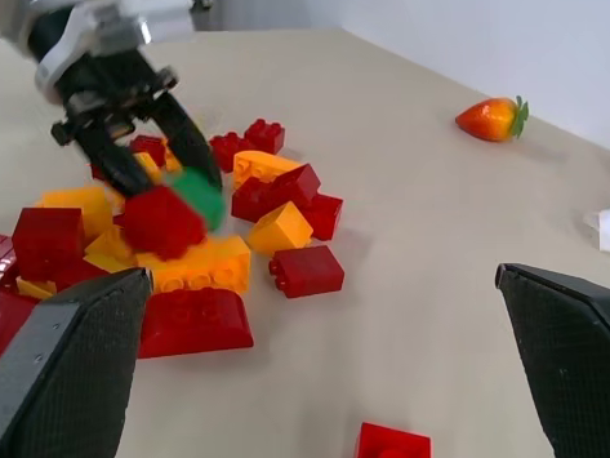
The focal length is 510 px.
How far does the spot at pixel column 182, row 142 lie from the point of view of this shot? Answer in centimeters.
34.4
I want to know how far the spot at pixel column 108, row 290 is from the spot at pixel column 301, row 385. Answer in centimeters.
19.6
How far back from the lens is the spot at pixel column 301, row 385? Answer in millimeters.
264
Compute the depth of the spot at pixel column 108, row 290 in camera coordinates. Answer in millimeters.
85
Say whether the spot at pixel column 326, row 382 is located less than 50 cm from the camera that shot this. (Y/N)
Y
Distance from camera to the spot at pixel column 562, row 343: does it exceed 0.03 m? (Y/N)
Y
